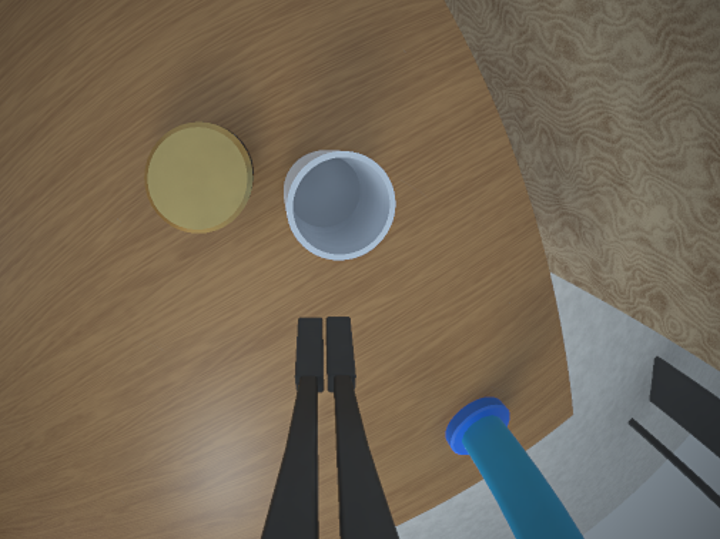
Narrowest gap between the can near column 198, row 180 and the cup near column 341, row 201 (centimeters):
2.5
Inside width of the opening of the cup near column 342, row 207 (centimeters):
6.5
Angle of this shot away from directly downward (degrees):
25
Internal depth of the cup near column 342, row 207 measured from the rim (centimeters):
7.4
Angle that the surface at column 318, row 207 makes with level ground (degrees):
0
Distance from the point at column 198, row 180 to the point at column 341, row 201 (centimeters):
12.1
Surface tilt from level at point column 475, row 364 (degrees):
0
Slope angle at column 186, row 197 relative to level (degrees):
0
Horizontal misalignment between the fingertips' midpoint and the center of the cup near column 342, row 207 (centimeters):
4.0
